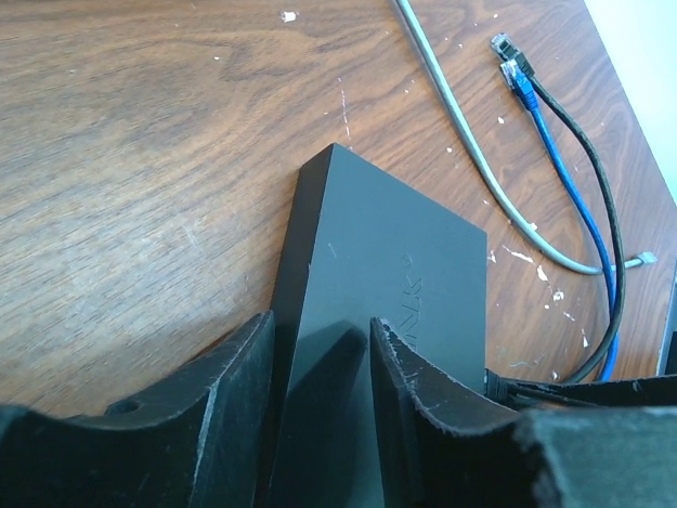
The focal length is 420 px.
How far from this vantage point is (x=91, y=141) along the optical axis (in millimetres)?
137

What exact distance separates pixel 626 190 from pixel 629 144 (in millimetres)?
89

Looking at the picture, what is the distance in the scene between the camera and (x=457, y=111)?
0.265 metres

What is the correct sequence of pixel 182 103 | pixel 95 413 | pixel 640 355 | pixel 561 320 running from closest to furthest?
pixel 95 413 → pixel 182 103 → pixel 561 320 → pixel 640 355

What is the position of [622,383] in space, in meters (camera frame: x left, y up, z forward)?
(-0.117, -0.054, 0.171)

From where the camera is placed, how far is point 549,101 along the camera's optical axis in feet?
1.155

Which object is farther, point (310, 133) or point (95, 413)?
point (310, 133)

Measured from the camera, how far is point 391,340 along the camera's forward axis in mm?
115

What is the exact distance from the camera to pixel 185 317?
0.465 feet

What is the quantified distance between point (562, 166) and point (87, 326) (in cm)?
35.9

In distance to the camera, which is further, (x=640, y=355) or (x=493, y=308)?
(x=640, y=355)

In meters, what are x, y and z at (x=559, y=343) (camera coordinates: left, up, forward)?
(-0.155, -0.063, 0.290)

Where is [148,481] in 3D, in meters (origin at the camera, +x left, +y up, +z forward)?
(0.024, -0.029, 0.054)

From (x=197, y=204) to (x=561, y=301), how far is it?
269mm

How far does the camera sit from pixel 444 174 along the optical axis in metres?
0.252

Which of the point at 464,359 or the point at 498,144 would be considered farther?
the point at 498,144

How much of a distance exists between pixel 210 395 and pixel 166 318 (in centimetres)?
6.7

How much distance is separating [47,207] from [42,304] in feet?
0.095

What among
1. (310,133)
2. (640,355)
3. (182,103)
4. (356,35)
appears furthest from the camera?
(640,355)

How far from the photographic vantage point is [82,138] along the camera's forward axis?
0.444ft

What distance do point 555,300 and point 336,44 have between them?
0.227 m

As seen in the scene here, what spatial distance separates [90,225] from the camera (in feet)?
0.428

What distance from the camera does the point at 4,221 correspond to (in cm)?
11.8
